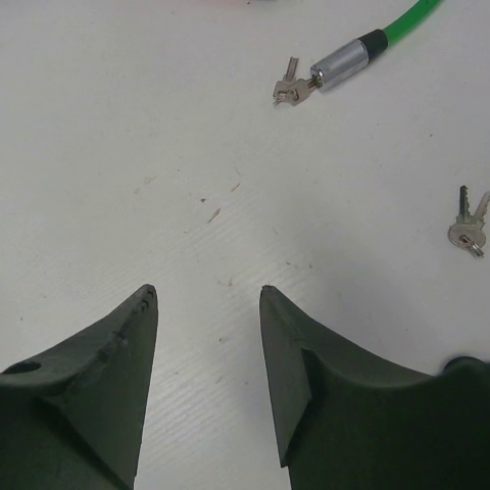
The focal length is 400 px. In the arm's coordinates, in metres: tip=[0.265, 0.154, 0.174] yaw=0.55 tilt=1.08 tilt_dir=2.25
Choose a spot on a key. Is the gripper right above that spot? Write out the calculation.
Key: pixel (467, 234)
Where the gripper would land: (259, 309)
Error right in the image ≈ 0.146 m
Error up in the image ≈ 0.050 m
Image right, in the arm's axes = (cos(yaw), sin(yaw)) = (cos(0.55), sin(0.55)) = (0.853, 0.523)
Image up, in the arm's axes = (-sin(yaw), cos(yaw)) = (-0.523, 0.853)
Move = error right × image right + error up × image up = 0.146 × (0.853, 0.523) + 0.050 × (-0.523, 0.853) = (0.098, 0.119) m
Goal = tip + move = (0.265, 0.154) + (0.098, 0.119) = (0.363, 0.273) m
Distance to move = √(0.098² + 0.119²) = 0.154 m
Lined up (within 0.02 m)? 0.154 ≥ 0.02, so no
